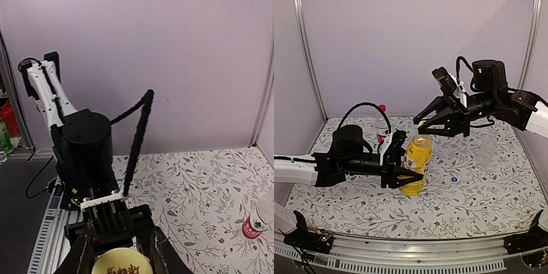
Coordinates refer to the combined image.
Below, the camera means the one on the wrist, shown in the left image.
range to the yellow cap at 121,264 from gripper tips = 2 centimetres.
